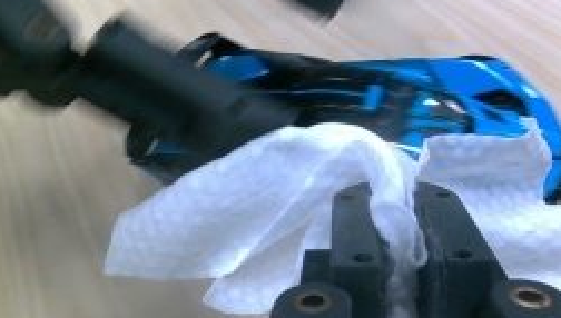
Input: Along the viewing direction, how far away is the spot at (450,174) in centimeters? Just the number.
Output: 9.0
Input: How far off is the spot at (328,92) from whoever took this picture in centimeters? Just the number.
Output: 16.1
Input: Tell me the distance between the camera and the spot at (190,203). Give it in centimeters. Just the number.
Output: 10.5
